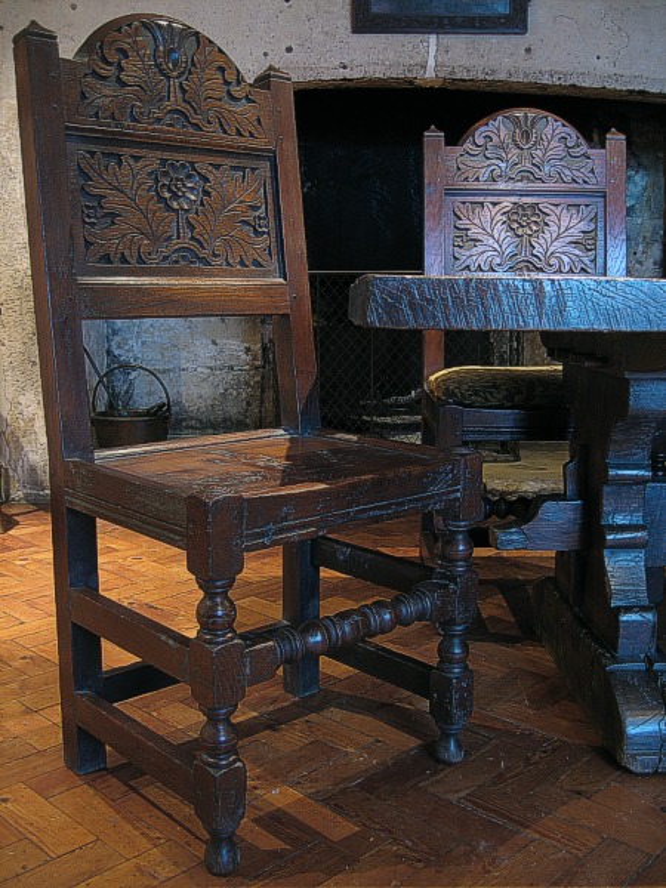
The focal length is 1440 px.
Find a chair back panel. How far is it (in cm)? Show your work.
Location: (160, 196)
Edge pixels: (95, 33), (293, 426)
Apparent size = sqrt((293 - 95)^2 + (426 - 33)^2) = 440 px
True size ≈ 67.2 cm
Depth = focal length * true size / apparent size = 1440 * 67.2 / 440 = 219.9 cm
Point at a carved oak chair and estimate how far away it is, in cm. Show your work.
Location: (210, 247)
Edge pixels: (122, 22), (234, 869)
Apparent size = sqrt((234 - 122)^2 + (869 - 22)^2) = 854 px
True size ≈ 126.0 cm
Depth = focal length * true size / apparent size = 1440 * 126.0 / 854 = 212.5 cm
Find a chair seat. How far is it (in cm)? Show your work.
Location: (261, 483)
Edge pixels: (68, 489), (453, 477)
Apparent size = sqrt((453 - 68)^2 + (489 - 477)^2) = 385 px
True size ≈ 53.8 cm
Depth = focal length * true size / apparent size = 1440 * 53.8 / 385 = 201.2 cm
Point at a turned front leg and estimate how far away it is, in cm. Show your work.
Location: (218, 674)
Edge pixels: (215, 499), (221, 875)
Apparent size = sqrt((221 - 215)^2 + (875 - 499)^2) = 376 px
True size ≈ 48.4 cm
Depth = focal length * true size / apparent size = 1440 * 48.4 / 376 = 185.4 cm
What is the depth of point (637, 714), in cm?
214.4
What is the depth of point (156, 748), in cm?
196.4
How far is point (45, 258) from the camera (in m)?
2.059
